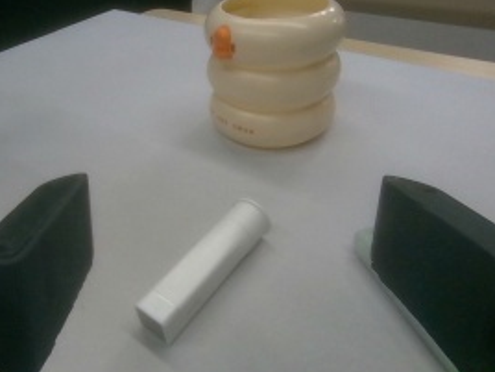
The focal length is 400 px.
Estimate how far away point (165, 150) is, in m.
0.326
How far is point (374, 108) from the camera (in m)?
0.355
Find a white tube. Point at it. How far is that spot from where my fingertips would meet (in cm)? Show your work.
Where the fingertips would meet: pixel (226, 201), depth ≈ 11.2 cm
White tube: pixel (204, 271), depth ≈ 20.1 cm
Ahead = object depth - fingertip depth = 20.1 - 11.2 = 8.9 cm
Right of the fingertips ≈ -0.4 cm
Down from the fingertips ≈ 4.1 cm
Straight-line distance = √(ahead² + right² + down²) = √(8.9² + (-0.4)² + 4.1²) = 9.8 cm
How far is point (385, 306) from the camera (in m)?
0.200
